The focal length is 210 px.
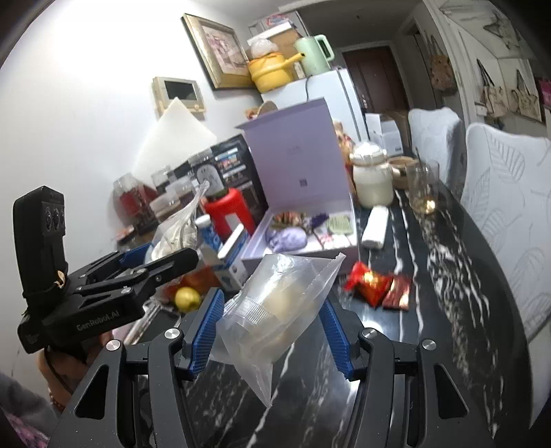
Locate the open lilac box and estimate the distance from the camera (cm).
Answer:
(303,237), 45.6 cm

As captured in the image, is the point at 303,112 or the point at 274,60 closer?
the point at 303,112

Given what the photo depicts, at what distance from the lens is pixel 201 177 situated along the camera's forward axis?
43.4 centimetres

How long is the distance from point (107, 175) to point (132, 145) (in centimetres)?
11.9

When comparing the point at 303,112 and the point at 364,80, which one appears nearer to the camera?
the point at 303,112

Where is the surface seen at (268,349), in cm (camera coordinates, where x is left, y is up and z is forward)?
(0.2, -6.2, 10.3)

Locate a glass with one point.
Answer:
[424, 189]

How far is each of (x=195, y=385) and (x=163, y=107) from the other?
28.79 inches

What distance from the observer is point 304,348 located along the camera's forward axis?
0.863 ft

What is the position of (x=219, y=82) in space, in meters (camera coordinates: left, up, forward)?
(0.232, 0.683, 0.750)

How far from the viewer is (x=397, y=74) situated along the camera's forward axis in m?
2.37

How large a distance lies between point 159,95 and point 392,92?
12.593 ft

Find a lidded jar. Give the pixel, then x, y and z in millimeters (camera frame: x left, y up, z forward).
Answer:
(372, 179), at (-231, 127, 432)

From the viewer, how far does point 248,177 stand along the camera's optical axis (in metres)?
0.56

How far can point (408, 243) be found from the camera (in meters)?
0.35

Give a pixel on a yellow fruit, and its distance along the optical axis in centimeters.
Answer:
(188, 298), 37.9 centimeters

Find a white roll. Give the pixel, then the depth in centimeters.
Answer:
[375, 227], 39.4 centimeters

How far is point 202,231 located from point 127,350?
1.221 feet

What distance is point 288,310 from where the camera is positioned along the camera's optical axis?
4.11 inches

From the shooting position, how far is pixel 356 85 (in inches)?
111.14

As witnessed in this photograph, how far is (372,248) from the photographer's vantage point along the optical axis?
37.8cm

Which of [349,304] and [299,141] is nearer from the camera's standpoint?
[349,304]
